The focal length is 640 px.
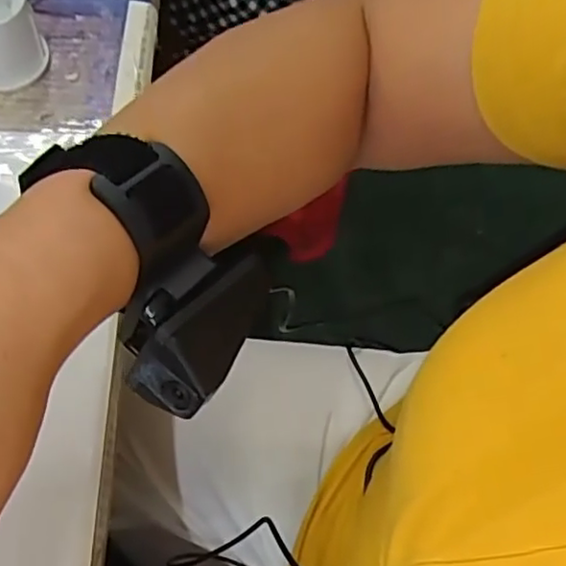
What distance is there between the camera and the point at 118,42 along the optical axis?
0.459 metres

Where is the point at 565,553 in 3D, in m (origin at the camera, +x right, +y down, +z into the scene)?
(0.080, 0.078, 0.189)

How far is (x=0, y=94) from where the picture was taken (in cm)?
42.7

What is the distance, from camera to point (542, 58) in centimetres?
23.7

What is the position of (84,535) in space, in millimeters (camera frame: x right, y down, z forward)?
(-100, 127, 304)

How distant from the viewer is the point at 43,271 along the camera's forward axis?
0.178 m

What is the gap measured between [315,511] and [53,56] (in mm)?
359

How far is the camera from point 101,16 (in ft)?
1.536

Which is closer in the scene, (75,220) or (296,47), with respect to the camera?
(75,220)

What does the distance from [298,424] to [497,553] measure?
0.955 feet

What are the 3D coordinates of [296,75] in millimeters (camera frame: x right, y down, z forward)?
(4, -80, 263)

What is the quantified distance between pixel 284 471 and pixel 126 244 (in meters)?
0.318

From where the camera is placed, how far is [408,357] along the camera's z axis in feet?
1.761

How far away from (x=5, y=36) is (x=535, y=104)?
317 millimetres

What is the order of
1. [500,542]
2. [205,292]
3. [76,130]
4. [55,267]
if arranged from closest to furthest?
[55,267] < [500,542] < [205,292] < [76,130]

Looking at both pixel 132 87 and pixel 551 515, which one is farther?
pixel 132 87

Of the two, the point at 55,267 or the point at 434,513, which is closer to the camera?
the point at 55,267

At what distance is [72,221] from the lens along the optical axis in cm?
19.0

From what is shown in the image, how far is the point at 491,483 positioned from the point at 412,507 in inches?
1.32

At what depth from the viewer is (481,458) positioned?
0.699ft

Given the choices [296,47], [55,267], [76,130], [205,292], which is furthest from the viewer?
[76,130]

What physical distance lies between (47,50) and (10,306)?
13.10 inches

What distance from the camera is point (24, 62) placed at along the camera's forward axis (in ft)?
1.378
